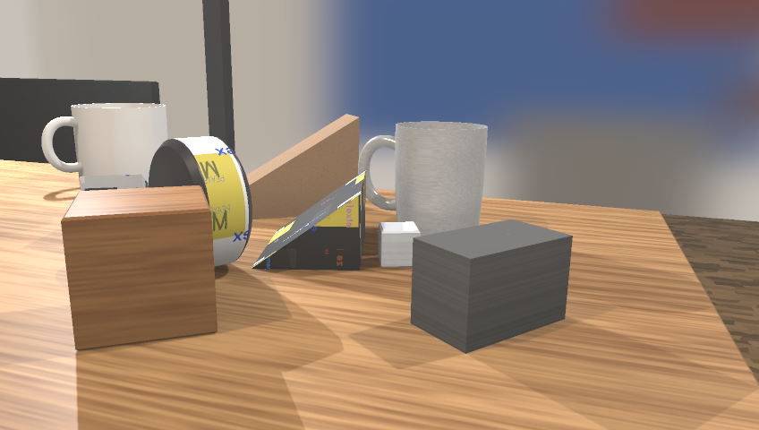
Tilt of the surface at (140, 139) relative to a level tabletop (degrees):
90
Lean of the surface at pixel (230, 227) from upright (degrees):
11
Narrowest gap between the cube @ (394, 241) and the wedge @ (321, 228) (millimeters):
12
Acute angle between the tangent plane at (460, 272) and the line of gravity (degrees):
0
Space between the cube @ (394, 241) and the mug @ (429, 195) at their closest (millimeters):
27
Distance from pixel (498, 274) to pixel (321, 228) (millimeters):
142
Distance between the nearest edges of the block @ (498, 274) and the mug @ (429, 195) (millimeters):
99
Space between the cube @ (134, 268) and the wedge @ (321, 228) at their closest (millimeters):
44
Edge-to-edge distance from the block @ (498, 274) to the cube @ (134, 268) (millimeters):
98
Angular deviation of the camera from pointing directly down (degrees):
76
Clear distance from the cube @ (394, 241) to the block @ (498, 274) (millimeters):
68
